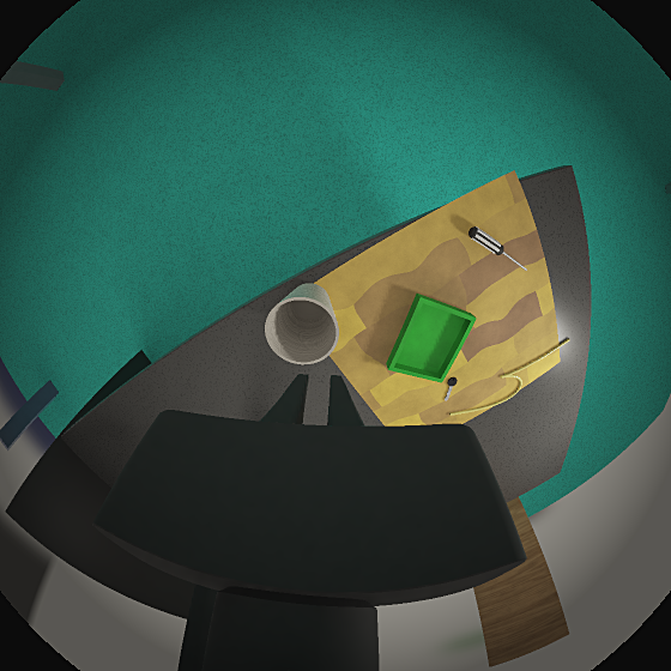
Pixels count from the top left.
- What's the depth of pixel <252, 273> in this frame, in cm? Round it.
- 108 cm
- Compute the depth of the key @ <451, 385> in camera coordinates. I need it in cm. Round it.
- 42 cm
- From where this photo was taken, how far away is the cup @ <303, 326>, in cm? Round it.
- 35 cm
- Estimate how far from the lens the screwdriver @ <489, 243> is. I need it in cm. Round it.
- 30 cm
